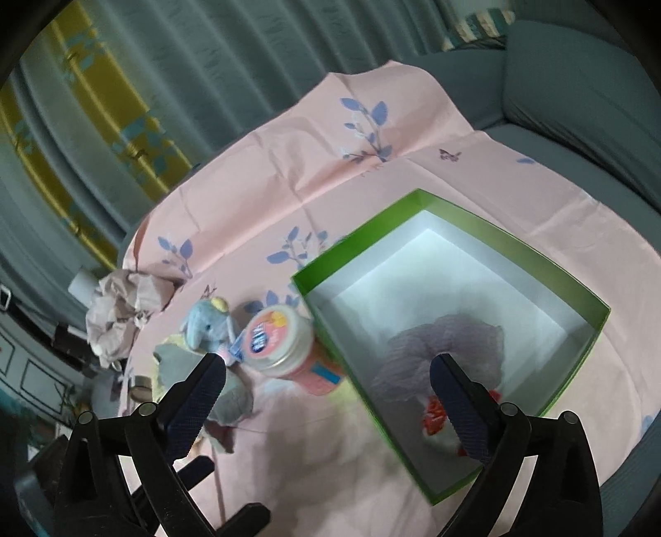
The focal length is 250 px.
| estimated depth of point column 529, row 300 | 21 cm |
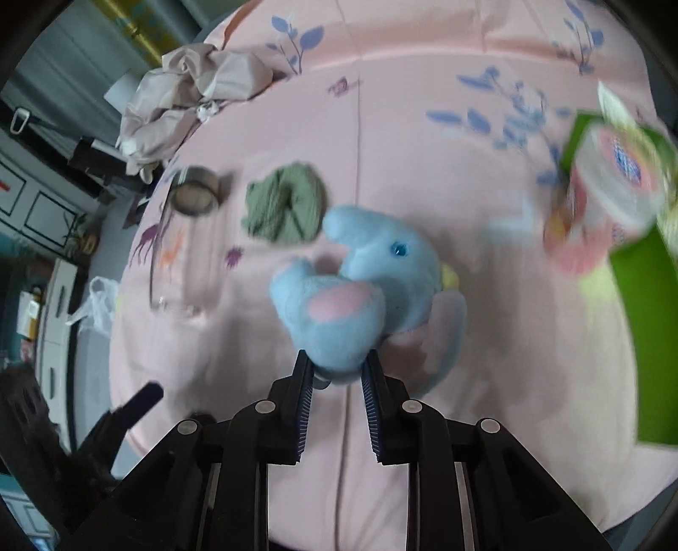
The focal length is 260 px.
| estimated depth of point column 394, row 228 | 13 cm |
